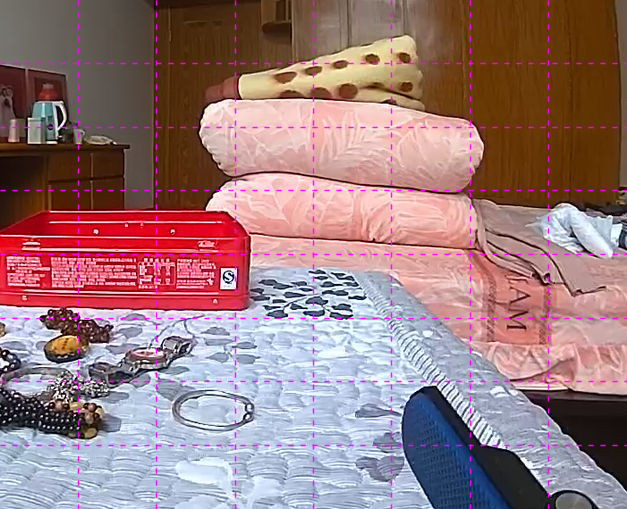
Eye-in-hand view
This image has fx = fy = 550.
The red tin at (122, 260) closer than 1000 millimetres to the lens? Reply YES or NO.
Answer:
YES
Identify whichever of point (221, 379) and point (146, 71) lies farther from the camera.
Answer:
point (146, 71)
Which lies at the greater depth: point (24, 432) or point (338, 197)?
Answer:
point (338, 197)
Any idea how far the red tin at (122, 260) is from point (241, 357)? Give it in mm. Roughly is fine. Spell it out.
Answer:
one hundred sixty-one millimetres
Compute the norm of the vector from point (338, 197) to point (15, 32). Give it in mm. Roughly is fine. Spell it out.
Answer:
two thousand four hundred eighty-two millimetres
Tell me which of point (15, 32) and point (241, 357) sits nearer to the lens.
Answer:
point (241, 357)
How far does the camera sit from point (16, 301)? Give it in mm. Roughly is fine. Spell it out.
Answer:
four hundred fifty-six millimetres
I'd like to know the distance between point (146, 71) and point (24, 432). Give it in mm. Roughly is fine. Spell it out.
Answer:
four thousand four hundred sixty-six millimetres
